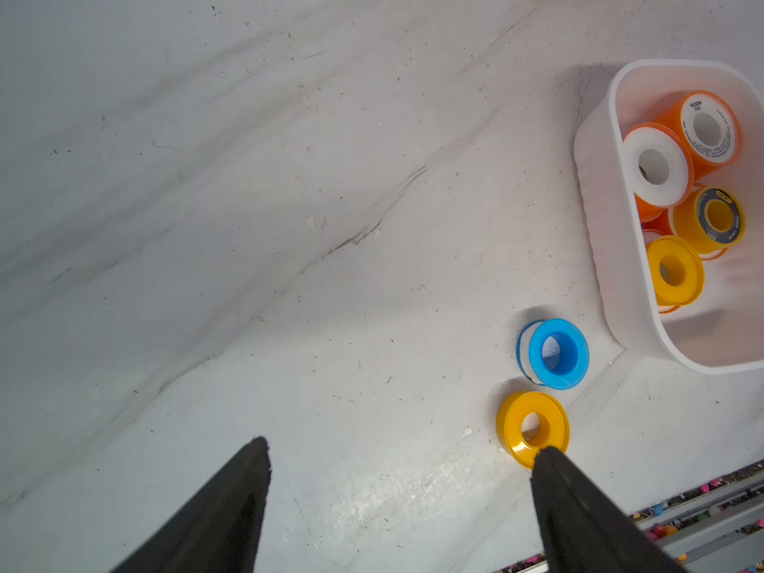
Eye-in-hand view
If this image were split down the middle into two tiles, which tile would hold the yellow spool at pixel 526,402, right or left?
Right.

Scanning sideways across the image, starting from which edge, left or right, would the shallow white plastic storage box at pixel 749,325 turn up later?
Left.

